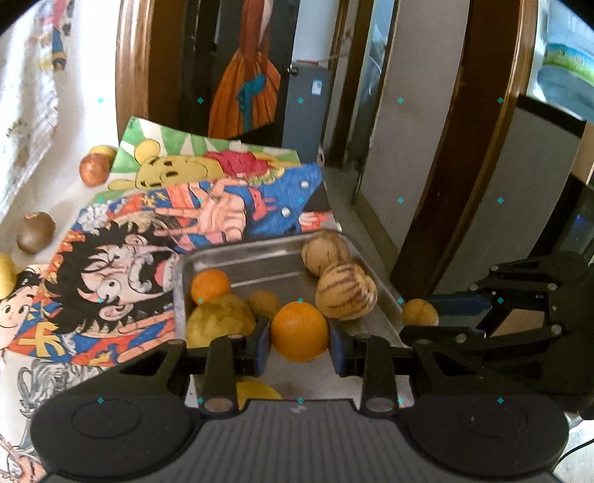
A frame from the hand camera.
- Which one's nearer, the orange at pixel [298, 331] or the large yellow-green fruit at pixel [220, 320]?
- the orange
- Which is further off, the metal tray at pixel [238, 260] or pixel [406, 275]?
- pixel [406, 275]
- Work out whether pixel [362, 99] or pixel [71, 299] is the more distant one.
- pixel [362, 99]
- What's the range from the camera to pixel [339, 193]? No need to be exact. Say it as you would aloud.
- seventy-five inches
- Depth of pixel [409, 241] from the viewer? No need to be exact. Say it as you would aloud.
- forty inches
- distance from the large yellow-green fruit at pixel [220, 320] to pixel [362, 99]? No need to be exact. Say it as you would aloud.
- ninety-one inches
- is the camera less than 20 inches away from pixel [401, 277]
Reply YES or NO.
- NO
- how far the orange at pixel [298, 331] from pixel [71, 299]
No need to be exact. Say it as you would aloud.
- ten inches
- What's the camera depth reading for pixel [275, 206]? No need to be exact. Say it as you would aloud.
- fourteen inches
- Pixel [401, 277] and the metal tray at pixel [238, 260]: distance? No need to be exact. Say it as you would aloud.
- thirty-six inches
